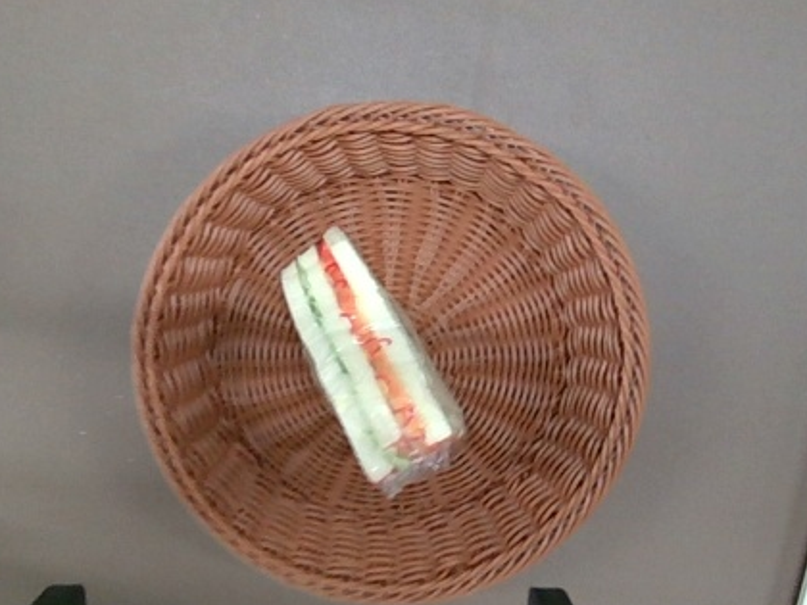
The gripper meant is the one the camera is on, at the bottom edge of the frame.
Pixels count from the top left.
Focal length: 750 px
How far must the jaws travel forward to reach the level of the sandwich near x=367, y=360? Only counting the approach direction, the sandwich near x=367, y=360 is forward of the fingertip plane by 22.1 cm.
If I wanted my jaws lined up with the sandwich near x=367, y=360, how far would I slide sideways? For the fingers to line up with the sandwich near x=367, y=360, the hand should shift 1.3 cm to the right.
